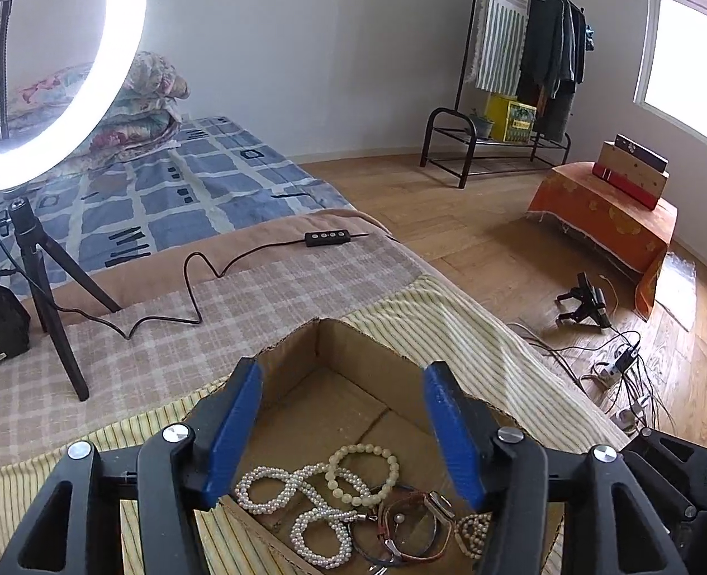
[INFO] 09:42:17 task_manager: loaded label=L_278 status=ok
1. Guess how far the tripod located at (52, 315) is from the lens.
Around 9.2 inches.
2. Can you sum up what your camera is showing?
My blue-padded grippers are over an open cardboard box of beaded jewelry on a bed, in a bedroom with a ring light, a clothes rack and a cloth-covered table.
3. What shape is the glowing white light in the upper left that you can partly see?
It is a ring, with part of it cut off by the edge of the picture.
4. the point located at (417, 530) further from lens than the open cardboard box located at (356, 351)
No.
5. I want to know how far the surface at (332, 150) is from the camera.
Around 69.5 inches.
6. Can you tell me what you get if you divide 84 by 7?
84 divided by 7 is 12.
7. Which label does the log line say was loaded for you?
The log line says the loaded label is L_278.
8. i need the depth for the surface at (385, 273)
Around 18.5 inches.
